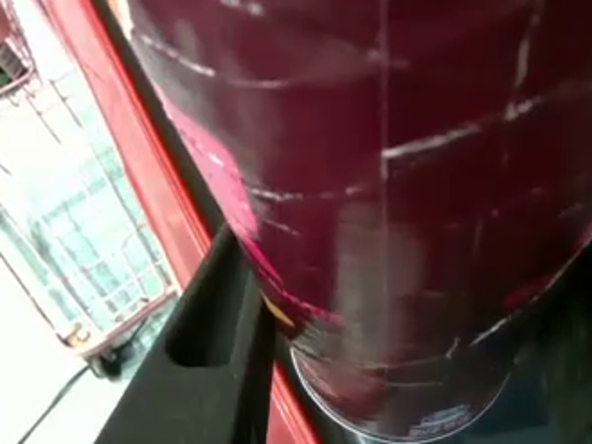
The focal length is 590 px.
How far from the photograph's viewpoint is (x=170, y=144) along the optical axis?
0.226 meters

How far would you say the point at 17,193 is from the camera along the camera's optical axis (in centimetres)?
138.5

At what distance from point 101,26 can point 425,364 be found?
223mm

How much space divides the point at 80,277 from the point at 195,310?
4.014 feet

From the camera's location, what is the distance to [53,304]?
1.228 meters

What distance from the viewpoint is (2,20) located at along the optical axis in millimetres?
653

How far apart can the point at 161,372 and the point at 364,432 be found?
0.071 m

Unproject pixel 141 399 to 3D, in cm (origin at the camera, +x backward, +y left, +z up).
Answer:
(-8.5, 2.1, -2.5)

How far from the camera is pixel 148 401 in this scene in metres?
0.085

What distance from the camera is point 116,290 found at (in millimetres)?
1206

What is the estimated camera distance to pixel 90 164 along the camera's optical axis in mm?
1387

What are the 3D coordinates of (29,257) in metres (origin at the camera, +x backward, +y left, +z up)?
(-1.299, 0.553, -0.076)

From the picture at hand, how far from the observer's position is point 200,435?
0.262 ft

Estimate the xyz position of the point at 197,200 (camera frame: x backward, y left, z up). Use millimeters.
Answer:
(-215, 34, 7)

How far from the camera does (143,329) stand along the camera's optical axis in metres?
1.194
